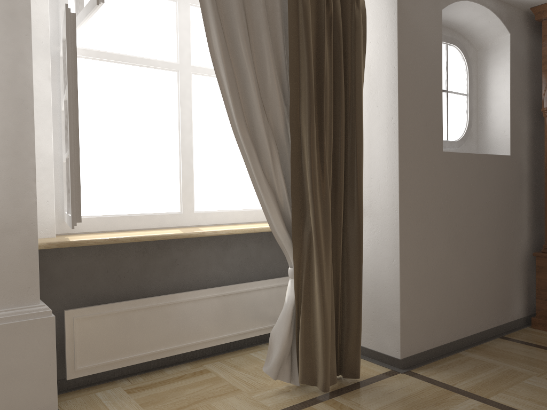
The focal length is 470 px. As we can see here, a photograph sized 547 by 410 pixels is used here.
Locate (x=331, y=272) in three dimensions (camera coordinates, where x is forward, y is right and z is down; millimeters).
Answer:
(2522, 311, 360)

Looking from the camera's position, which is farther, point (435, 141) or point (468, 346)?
point (468, 346)

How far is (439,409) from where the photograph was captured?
2.18 metres

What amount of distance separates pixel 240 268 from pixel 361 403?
1.18 metres

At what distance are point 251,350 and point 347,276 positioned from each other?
0.91 m

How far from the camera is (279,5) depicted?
92.4 inches

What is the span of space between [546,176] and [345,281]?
184 cm

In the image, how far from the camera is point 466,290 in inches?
120

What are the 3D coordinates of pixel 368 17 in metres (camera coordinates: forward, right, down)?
(2.79, 0.56, -1.11)

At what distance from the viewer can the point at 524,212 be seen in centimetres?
348

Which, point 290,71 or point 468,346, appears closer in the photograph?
point 290,71

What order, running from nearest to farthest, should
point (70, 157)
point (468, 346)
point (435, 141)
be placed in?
point (70, 157), point (435, 141), point (468, 346)

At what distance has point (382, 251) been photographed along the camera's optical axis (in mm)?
2755

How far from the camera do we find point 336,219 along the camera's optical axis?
101 inches

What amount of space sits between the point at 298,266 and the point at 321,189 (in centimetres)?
41

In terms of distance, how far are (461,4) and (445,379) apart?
2.29m

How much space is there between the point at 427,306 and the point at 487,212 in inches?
33.5

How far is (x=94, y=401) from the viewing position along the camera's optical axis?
7.64 ft

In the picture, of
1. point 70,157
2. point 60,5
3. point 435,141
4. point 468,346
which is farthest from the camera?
point 468,346

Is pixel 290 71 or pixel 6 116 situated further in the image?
pixel 290 71

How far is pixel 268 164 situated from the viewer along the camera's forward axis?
2.34 meters

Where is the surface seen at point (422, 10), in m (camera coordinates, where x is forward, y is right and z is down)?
(2.75, 0.87, -1.13)

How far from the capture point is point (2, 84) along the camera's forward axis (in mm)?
1964
